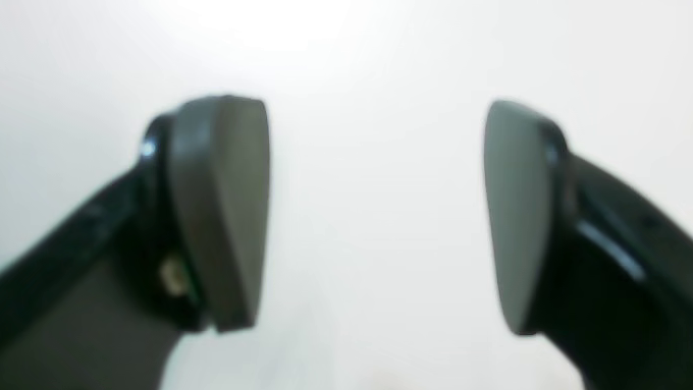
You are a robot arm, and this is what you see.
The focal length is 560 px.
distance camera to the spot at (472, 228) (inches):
7.0
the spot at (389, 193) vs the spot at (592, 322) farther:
spot at (389, 193)
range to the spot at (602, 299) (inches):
2.9
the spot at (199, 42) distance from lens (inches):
7.6
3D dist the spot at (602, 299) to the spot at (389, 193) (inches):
4.3
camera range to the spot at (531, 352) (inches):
6.8
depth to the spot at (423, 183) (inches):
7.1
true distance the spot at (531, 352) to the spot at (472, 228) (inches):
1.7
